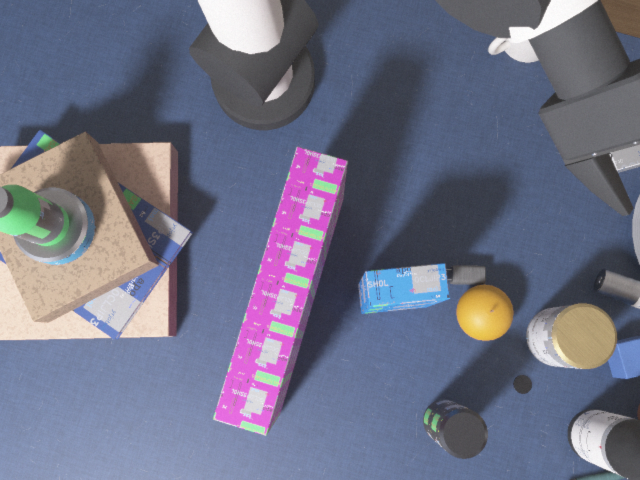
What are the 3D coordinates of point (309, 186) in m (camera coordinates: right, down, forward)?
(-0.011, -0.055, 0.719)

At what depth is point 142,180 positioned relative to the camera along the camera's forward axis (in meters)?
0.880

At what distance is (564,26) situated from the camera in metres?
0.499

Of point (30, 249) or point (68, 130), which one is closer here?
point (30, 249)

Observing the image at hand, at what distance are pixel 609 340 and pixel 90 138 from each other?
65.0cm

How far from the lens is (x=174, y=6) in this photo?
0.965 m

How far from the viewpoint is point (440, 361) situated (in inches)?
35.03

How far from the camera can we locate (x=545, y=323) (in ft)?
2.695

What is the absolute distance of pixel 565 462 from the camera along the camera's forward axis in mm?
870

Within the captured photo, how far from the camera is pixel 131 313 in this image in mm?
839

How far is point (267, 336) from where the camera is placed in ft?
2.284

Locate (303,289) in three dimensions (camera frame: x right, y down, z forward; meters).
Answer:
(-0.017, 0.050, 0.703)

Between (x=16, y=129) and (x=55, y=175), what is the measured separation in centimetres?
17.4

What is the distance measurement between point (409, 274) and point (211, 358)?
30.7 cm

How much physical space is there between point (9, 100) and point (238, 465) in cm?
57.8

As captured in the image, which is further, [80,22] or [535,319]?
[80,22]

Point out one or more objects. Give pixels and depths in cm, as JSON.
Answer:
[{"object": "coin", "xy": [522, 384], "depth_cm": 88.2}, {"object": "charger", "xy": [467, 275], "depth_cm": 87.9}]

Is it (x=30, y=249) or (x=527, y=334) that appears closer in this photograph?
(x=30, y=249)
